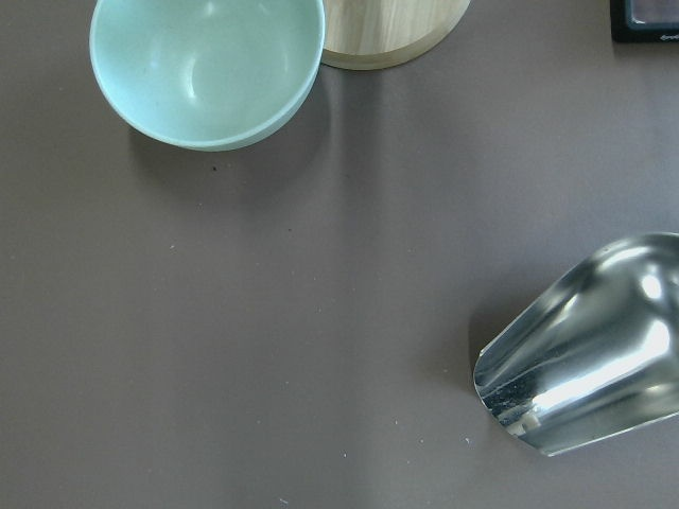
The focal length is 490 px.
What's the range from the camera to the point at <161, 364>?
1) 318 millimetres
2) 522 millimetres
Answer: 1)
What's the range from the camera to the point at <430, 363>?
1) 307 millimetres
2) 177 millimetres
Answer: 1)
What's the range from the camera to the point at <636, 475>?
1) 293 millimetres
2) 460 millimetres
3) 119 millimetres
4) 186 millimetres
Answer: 1)
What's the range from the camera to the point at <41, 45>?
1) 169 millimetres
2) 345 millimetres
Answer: 2)
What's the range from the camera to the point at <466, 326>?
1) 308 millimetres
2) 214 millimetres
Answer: 1)
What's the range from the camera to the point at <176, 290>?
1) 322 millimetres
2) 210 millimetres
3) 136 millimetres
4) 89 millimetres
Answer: 1)
